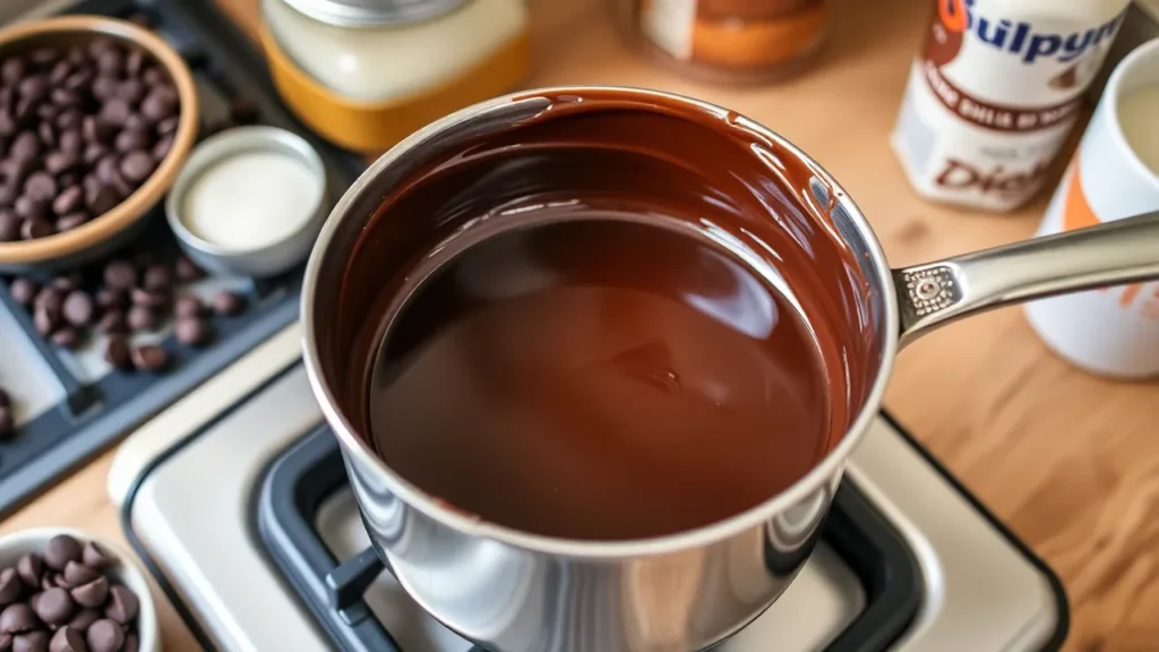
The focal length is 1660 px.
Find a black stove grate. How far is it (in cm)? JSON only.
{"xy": [359, 569], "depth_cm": 48.5}
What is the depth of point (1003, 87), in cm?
54.1
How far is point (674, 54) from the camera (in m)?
0.63
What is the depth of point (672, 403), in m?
0.48
